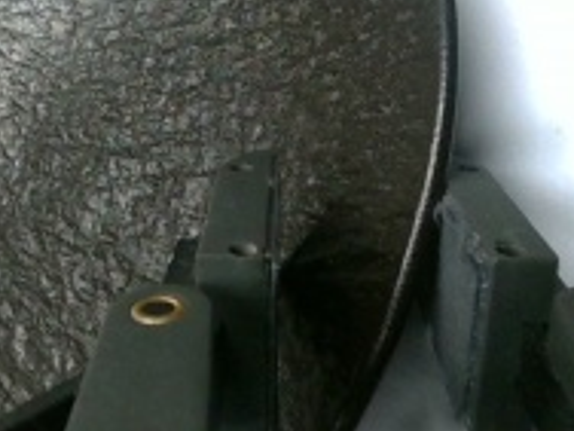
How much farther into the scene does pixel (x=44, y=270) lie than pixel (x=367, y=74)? 61 mm
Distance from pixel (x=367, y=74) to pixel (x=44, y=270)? 102 mm
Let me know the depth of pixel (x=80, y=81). 185 mm
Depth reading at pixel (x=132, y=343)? 66 mm
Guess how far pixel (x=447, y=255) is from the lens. 83 mm
